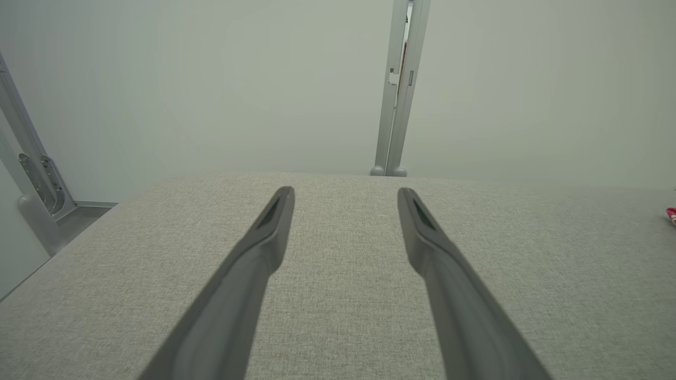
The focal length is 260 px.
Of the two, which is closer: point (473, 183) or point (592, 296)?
point (592, 296)

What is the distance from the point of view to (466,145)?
70.2 centimetres

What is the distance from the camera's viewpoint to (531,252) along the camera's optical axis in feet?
0.91

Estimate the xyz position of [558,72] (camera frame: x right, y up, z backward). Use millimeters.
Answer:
(537, 263, -604)

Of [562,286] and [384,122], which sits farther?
[384,122]

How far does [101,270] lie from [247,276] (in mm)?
284

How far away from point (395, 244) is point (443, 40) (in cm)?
52.8

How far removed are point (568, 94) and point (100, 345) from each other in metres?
0.95

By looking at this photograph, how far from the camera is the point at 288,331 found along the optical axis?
198 millimetres

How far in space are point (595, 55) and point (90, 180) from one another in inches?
56.35

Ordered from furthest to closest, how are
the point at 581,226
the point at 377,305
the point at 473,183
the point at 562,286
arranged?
the point at 473,183 → the point at 581,226 → the point at 562,286 → the point at 377,305

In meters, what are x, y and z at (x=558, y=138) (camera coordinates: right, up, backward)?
(0.602, 0.116, -0.683)

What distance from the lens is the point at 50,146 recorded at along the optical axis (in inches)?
28.41

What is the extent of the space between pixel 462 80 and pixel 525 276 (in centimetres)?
52.0

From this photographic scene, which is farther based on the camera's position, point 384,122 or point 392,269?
point 384,122

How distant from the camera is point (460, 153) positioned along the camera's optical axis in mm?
713

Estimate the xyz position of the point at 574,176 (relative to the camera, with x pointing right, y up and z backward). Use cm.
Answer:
(69.9, 1.1, -73.5)

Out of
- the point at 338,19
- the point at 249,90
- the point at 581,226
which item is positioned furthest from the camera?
the point at 249,90

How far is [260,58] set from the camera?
0.61 m

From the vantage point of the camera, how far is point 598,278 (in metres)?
0.25

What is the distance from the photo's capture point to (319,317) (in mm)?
208

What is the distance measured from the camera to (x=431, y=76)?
2.041 feet

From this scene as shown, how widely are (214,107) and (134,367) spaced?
61.8 cm
